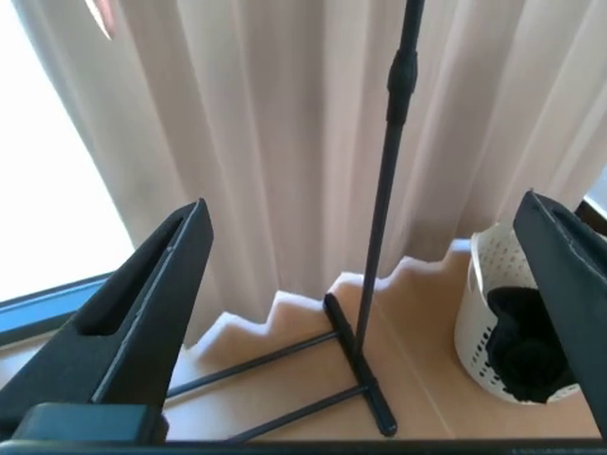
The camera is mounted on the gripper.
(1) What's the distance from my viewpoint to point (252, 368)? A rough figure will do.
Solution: The depth is 112cm.
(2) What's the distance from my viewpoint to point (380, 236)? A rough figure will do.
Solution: The depth is 73cm.
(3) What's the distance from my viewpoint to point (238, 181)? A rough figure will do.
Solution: The depth is 83cm.
